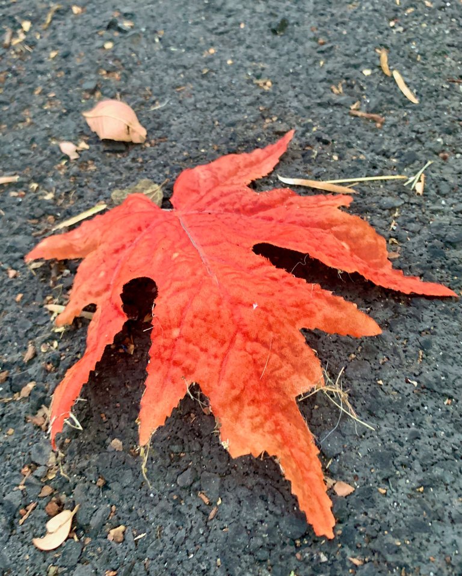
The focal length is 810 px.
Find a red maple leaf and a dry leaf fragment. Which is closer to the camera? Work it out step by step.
Red maple leaf: pixel (227, 306), depth ~ 18.2 cm
Dry leaf fragment: pixel (317, 185), depth ~ 22.7 cm
Comparison: 18.2 < 22.7
Answer: red maple leaf
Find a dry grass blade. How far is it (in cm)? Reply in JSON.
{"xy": [366, 179], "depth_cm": 22.9}
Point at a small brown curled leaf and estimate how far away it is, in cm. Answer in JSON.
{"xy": [115, 122], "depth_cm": 23.5}
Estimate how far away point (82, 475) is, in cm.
19.2
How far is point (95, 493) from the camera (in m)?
0.190
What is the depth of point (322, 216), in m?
0.200
